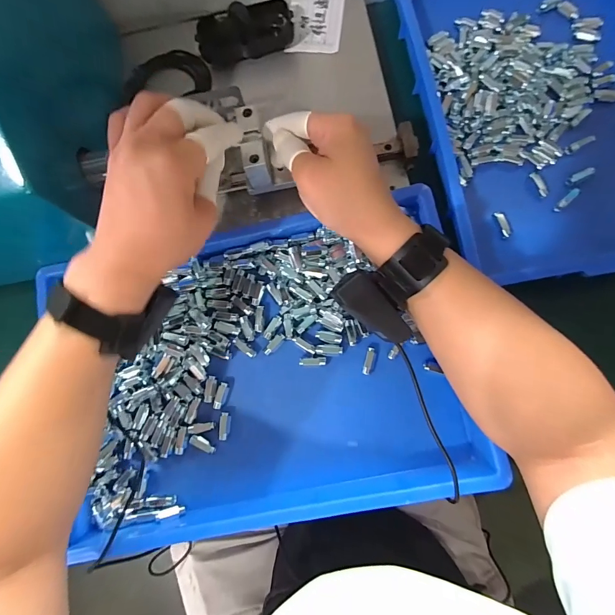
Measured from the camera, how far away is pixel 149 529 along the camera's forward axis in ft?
1.144

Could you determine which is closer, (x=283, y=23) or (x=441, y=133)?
(x=441, y=133)

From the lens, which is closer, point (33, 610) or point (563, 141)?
point (33, 610)

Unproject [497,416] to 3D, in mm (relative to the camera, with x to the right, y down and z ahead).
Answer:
(143, 82, 267)

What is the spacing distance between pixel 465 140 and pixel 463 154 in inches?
0.77

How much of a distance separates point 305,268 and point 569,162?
308 millimetres

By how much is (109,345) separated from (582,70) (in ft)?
1.836

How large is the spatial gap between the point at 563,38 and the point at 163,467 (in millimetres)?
661

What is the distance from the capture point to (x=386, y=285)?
0.286 m

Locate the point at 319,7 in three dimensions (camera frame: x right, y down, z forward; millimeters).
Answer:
(14, -364, 430)

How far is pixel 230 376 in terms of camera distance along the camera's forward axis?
37.8 centimetres

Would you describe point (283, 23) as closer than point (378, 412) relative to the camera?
No

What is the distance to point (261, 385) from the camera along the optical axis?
1.225 feet

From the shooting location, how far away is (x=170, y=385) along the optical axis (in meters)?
0.375

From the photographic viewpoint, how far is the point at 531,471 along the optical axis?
0.280 m

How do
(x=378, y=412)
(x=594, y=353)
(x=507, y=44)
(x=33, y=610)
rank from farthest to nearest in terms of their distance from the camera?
(x=594, y=353) → (x=507, y=44) → (x=378, y=412) → (x=33, y=610)

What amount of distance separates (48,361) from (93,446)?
0.081m

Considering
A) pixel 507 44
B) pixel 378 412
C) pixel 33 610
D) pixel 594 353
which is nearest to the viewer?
pixel 33 610

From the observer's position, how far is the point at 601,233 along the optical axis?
35.9cm

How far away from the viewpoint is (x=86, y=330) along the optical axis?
242mm

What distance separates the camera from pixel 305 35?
420 millimetres

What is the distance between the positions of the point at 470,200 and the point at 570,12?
26.0 centimetres

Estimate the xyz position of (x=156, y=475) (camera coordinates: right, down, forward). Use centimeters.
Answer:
(-15.6, 17.4, 36.6)
